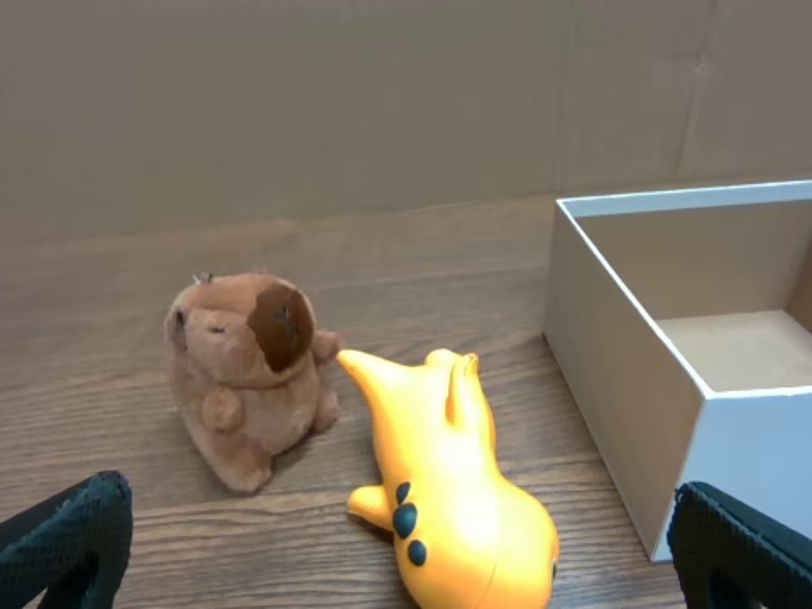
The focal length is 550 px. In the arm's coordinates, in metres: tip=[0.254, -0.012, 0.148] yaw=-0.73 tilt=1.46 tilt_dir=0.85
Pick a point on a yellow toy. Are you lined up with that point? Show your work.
Yellow toy: pixel (454, 498)
Where the gripper would land if lowered vertically: below the picture
Offset right in the picture ~ 0.014 m
Offset up in the picture ~ 0.077 m
Picture right, in the arm's axes = (cos(yaw), sin(yaw)) = (cos(-0.73), sin(-0.73)) = (0.745, -0.667)
Picture up, in the arm's axes = (-sin(yaw), cos(yaw)) = (0.667, 0.745)
Move = offset right * picture right + offset up * picture up = 0.014 * (0.745, -0.667) + 0.077 * (0.667, 0.745) = (0.062, 0.048) m
New position = tip + move = (0.254, -0.012) + (0.062, 0.048) = (0.316, 0.036) m
Length of the move = sqrt(0.062**2 + 0.048**2) = 0.078 m
Lined up (within 0.02 m)? 0.078 >= 0.02, so no
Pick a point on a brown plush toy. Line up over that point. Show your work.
Brown plush toy: pixel (252, 373)
Where the gripper would land if lowered vertically: below the picture
Offset right in the picture ~ -0.077 m
Offset up in the picture ~ 0.140 m
Picture right, in the arm's axes = (cos(yaw), sin(yaw)) = (cos(-0.73), sin(-0.73)) = (0.745, -0.667)
Picture up, in the arm's axes = (-sin(yaw), cos(yaw)) = (0.667, 0.745)
Move = offset right * picture right + offset up * picture up = -0.077 * (0.745, -0.667) + 0.140 * (0.667, 0.745) = (0.036, 0.156) m
New position = tip + move = (0.254, -0.012) + (0.036, 0.156) = (0.290, 0.144) m
Length of the move = sqrt(0.036**2 + 0.156**2) = 0.160 m
Already lined up (within 0.02 m)? 0.160 >= 0.02, so no
